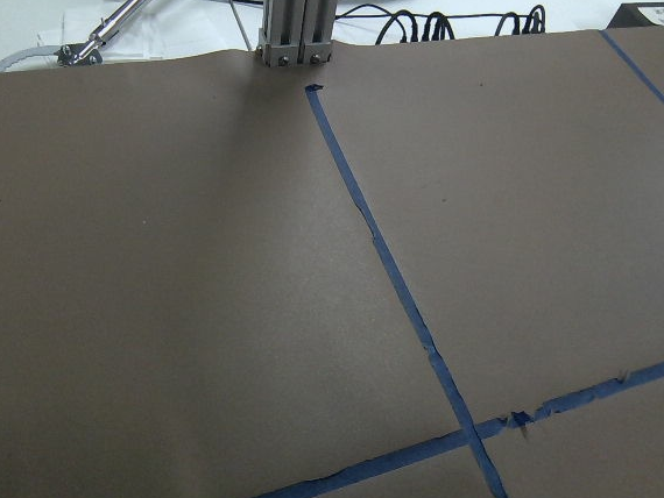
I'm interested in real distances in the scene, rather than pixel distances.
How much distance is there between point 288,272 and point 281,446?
0.125 metres

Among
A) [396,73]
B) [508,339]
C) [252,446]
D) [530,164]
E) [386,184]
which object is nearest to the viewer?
[252,446]

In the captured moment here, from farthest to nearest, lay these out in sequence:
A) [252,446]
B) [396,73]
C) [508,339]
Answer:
[396,73]
[508,339]
[252,446]

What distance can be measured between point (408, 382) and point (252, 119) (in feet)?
0.885

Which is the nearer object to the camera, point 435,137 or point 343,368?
point 343,368

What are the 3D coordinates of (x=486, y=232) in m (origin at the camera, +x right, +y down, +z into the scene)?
(0.129, -0.014, 0.453)

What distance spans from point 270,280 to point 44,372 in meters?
0.155

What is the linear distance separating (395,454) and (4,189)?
0.339 metres

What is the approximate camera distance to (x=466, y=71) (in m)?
0.579

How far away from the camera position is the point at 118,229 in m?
0.398

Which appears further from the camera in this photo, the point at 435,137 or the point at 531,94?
the point at 531,94

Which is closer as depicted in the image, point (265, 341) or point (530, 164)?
point (265, 341)

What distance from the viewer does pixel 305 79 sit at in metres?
0.529

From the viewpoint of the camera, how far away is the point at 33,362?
33.2cm

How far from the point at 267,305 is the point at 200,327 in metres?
0.048

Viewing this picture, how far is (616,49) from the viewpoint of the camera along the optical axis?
654 millimetres

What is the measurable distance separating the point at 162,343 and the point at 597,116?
48.7 cm

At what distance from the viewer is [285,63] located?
0.525 meters

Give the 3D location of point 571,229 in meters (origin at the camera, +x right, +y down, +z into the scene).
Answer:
(0.207, -0.017, 0.470)

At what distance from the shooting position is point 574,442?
0.357 m

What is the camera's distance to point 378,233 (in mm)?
434

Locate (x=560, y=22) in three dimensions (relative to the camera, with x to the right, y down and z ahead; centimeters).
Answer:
(36.4, -36.1, 86.8)

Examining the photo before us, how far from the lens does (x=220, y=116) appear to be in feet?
1.580
